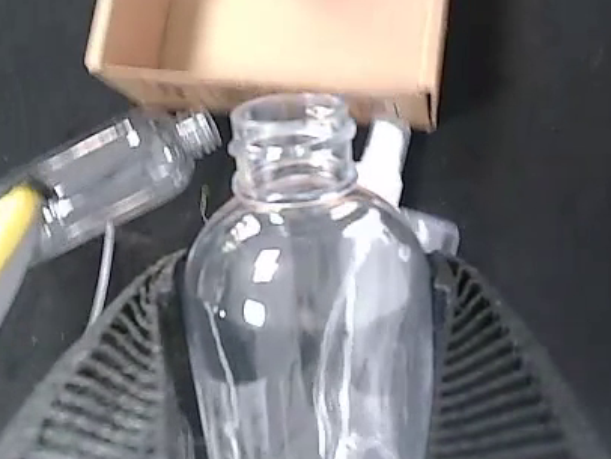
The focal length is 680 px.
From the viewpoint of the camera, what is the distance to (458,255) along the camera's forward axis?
12.18 inches

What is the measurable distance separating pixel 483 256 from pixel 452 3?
125 millimetres

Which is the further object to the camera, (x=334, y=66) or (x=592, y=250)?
(x=334, y=66)

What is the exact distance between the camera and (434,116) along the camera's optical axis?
1.014ft

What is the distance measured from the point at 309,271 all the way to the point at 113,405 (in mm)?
35

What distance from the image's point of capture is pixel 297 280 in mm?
112

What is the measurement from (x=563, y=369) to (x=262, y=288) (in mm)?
220

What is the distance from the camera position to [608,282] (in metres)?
0.293

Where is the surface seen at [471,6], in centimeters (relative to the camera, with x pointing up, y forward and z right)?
(10.8, 32.4, 8.1)

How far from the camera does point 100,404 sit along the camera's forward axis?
9.7 cm

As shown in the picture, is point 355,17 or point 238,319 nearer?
point 238,319

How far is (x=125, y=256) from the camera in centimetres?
34.8

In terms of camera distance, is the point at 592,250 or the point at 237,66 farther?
the point at 237,66

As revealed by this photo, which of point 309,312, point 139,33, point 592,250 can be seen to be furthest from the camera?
point 139,33

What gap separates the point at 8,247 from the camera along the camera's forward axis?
9.79 inches

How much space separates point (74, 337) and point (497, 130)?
229 millimetres

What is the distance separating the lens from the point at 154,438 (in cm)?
9.4

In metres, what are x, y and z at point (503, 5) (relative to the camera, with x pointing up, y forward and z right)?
(0.108, 0.320, 0.095)

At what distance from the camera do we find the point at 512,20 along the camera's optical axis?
318 millimetres

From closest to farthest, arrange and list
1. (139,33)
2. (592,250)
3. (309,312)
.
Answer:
(309,312), (592,250), (139,33)

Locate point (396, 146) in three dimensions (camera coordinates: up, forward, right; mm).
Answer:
(38, 313, 42)

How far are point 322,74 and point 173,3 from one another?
9.4 centimetres
